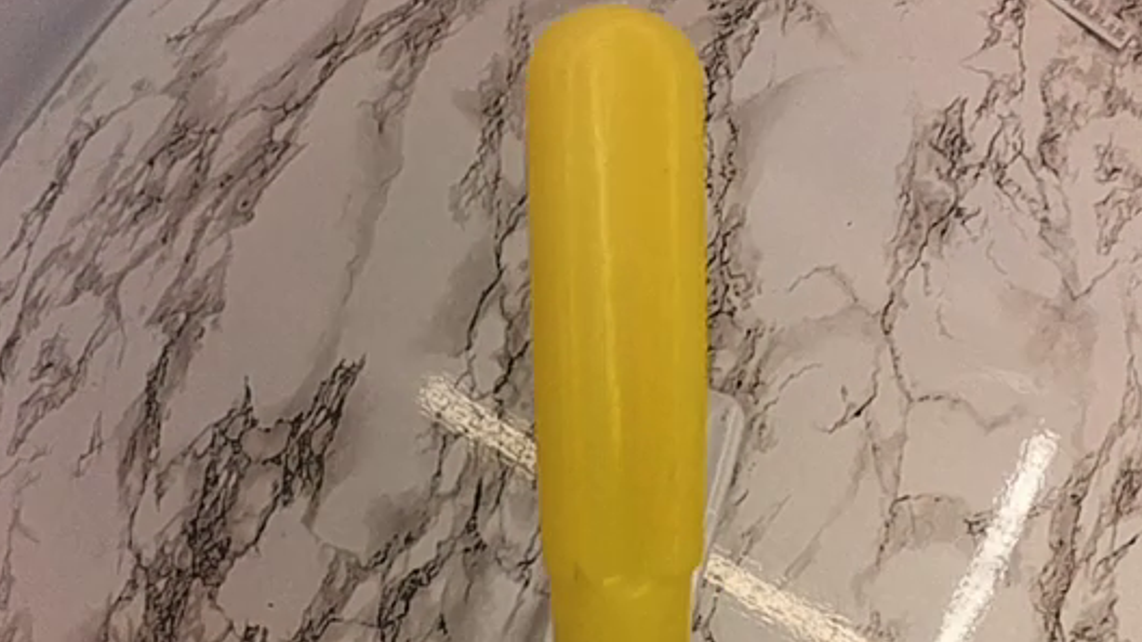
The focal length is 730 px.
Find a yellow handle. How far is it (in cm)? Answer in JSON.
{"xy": [615, 81], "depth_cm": 6.0}
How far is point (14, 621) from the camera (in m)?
0.274
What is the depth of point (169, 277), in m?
0.312
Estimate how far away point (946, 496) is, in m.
0.270
